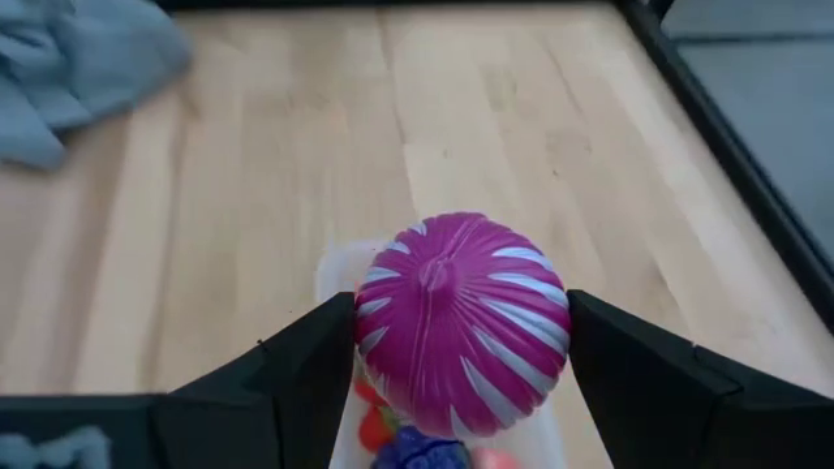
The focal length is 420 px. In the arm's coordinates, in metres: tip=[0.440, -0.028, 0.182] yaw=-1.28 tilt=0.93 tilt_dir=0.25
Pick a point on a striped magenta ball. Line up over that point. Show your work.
Striped magenta ball: pixel (461, 322)
Where the gripper would land: (459, 308)
Error right in the picture ~ -0.002 m
Error up in the picture ~ -0.011 m
Picture right, in the arm's axes = (cos(yaw), sin(yaw)) = (cos(-1.28), sin(-1.28)) = (0.287, -0.958)
Picture up, in the arm's axes = (-sin(yaw), cos(yaw)) = (0.958, 0.287)
Move = error right * picture right + error up * picture up = -0.002 * (0.287, -0.958) + (-0.011) * (0.958, 0.287) = (-0.011, -0.001) m
Goal = tip + move = (0.440, -0.028) + (-0.011, -0.001) = (0.429, -0.029) m
Distance to move = sqrt((-0.011)**2 + (-0.001)**2) = 0.011 m
Lined up to begin with (within 0.02 m)? 0.011 < 0.02, so yes
